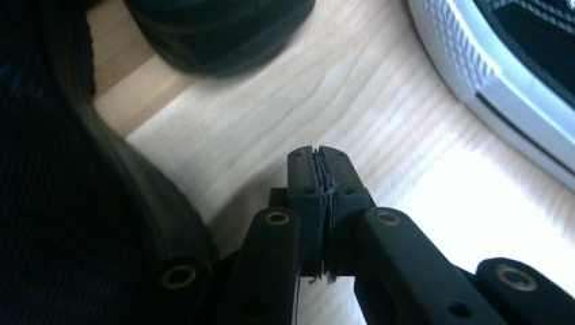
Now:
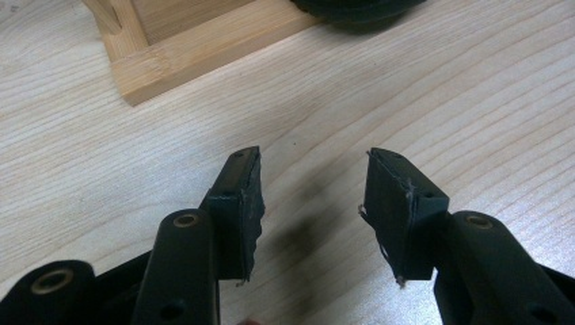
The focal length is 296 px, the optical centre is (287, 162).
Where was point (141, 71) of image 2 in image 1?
out of view
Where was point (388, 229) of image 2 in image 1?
on the gripper
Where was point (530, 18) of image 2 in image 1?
[271, 132]
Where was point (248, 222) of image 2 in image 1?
on the gripper
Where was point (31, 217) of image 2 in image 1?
out of view
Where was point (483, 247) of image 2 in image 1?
on the gripper
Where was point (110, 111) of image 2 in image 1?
out of view
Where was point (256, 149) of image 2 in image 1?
on the gripper
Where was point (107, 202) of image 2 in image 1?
out of view
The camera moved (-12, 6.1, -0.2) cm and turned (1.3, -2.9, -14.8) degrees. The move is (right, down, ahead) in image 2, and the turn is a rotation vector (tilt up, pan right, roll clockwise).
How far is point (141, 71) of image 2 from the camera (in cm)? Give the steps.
Match in image 1: out of view, so can't triangulate
Depth by eye ≈ 13.8 cm
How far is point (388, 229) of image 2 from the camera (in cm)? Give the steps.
Match in image 1: it moves with the camera, so can't triangulate
Depth by eye ≈ 8.2 cm
